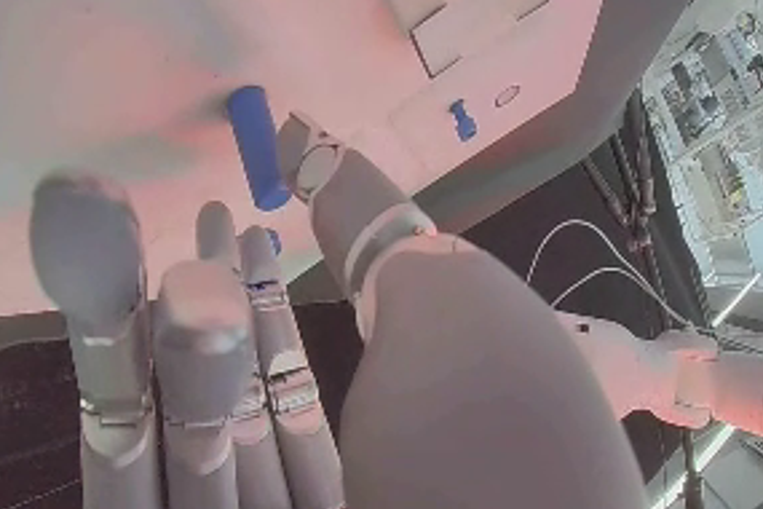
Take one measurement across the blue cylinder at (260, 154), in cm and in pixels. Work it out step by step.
Actual span: about 4.3 cm
Edges: (242, 86), (275, 208)
Span in the image = sqrt((275 - 242)^2 + (208 - 86)^2) = 126 px
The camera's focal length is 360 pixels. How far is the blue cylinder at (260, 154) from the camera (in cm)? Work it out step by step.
Depth = focal length * actual span / span in the image = 360 * 4.3 / 126 = 12.3 cm
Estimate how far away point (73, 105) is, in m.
0.09
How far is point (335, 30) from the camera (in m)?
0.13
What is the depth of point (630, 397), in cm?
37.8
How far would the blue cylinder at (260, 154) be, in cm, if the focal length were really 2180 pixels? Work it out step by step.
Depth = focal length * actual span / span in the image = 2180 * 4.3 / 126 = 74.4 cm
